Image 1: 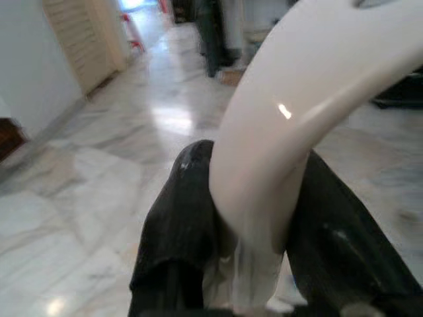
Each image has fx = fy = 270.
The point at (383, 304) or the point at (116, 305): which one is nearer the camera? the point at (383, 304)
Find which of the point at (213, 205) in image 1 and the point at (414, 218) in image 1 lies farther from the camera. the point at (414, 218) in image 1
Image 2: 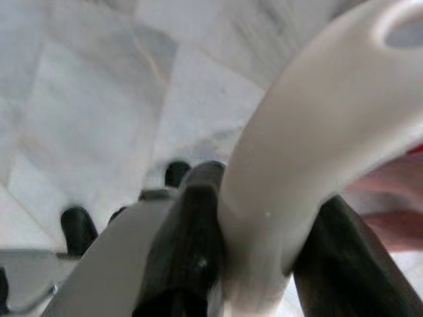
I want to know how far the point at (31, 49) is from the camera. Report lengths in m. 0.628 metres
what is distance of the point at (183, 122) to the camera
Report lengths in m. 0.625 metres
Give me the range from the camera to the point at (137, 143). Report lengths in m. 0.630 metres
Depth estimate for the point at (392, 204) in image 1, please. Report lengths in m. 0.944 metres
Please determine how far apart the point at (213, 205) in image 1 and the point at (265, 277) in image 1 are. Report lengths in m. 0.038 metres
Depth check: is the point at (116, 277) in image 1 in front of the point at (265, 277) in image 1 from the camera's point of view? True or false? false
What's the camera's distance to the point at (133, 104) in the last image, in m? 0.625 metres
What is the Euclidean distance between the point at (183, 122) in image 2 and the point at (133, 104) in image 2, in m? 0.125 metres
